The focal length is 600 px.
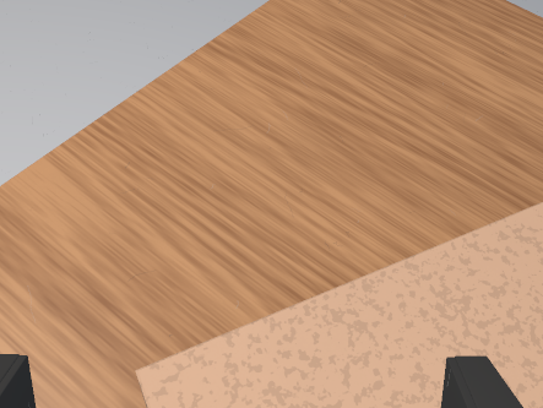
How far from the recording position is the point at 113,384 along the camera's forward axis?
0.237 m

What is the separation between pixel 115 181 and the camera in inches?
11.55

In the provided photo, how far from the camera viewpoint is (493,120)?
336 millimetres

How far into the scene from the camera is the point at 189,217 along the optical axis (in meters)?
0.284

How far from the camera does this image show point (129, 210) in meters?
0.284

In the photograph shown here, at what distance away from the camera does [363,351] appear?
205 mm

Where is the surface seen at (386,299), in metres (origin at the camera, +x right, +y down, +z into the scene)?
(0.042, 0.035, 0.217)

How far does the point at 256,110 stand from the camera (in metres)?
0.328

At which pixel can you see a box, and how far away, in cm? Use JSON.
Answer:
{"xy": [387, 363], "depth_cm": 20.3}

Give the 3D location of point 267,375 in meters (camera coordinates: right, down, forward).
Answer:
(-0.001, 0.056, 0.198)

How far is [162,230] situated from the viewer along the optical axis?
279 mm
